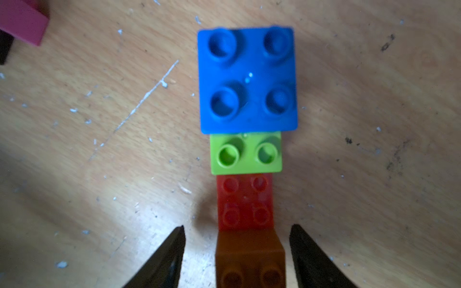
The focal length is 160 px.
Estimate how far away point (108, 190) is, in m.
0.108
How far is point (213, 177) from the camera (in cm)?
10.9
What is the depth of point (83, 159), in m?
0.108
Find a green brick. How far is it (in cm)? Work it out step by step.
Position in the image: (247, 153)
Edge pixels: (210, 154), (281, 152)
Size in the image = sqrt((281 - 210)^2 + (154 - 152)^2) = 71 px
Physical size: about 3.1 cm
Depth = focal length * physical size / size in the image = 160 * 3.1 / 71 = 7.0 cm
